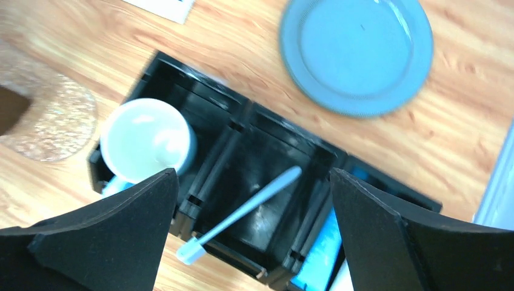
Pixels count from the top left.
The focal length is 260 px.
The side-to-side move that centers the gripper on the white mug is 10.0 cm left.
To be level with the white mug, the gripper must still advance 8.5 cm.
